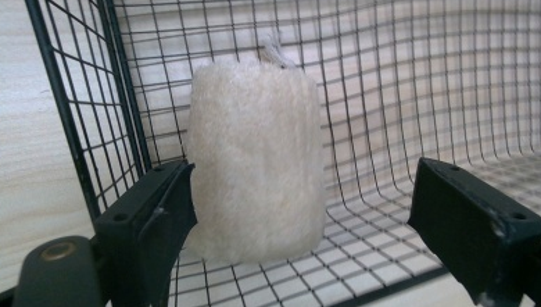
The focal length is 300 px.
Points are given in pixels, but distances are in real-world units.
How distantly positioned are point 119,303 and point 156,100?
11.5cm

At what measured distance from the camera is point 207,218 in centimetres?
11.8

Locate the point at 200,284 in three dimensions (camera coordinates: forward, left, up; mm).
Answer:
(179, 42, -78)

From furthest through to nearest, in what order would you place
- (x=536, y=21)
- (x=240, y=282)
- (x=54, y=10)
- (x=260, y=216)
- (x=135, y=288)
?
(x=536, y=21) > (x=240, y=282) > (x=54, y=10) > (x=260, y=216) > (x=135, y=288)

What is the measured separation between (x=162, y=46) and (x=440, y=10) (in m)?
0.179

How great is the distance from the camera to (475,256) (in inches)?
2.72

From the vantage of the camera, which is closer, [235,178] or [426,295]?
[235,178]

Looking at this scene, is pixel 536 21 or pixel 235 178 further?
pixel 536 21

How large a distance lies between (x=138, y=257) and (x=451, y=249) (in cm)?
7.6

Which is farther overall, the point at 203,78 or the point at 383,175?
the point at 383,175

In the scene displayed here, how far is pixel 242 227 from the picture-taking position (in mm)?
114

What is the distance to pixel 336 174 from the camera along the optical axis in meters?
0.194

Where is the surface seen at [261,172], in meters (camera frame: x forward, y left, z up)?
(0.115, 0.003, -0.007)

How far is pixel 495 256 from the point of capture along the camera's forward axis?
0.208ft

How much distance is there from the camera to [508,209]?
0.217 feet

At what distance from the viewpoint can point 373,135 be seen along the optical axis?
0.650 feet

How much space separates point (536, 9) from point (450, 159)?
0.129 meters

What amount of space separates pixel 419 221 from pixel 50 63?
0.109 meters

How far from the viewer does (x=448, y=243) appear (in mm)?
78

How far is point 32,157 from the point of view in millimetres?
147

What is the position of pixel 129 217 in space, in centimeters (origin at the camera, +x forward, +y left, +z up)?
(6.3, 2.9, -1.3)

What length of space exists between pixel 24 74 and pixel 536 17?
13.01 inches

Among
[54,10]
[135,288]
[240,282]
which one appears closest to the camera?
[135,288]
